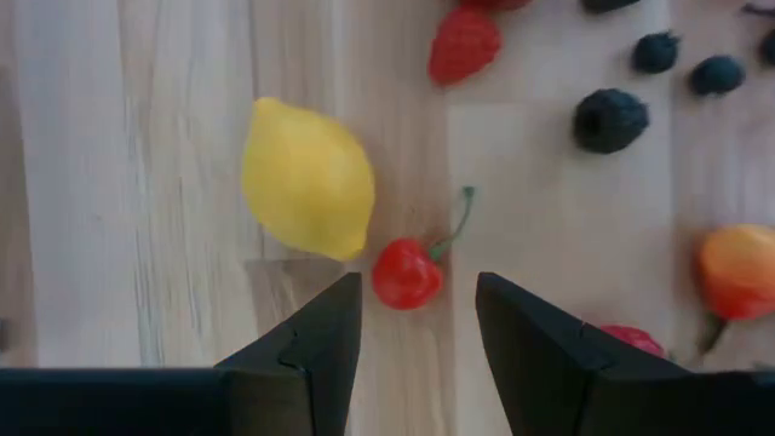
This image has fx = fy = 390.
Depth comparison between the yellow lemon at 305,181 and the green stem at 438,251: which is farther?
green stem
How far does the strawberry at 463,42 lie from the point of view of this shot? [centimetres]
13.6
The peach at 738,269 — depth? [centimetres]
13.0
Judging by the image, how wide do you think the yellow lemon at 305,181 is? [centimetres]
4.3
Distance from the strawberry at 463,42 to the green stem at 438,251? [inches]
3.0
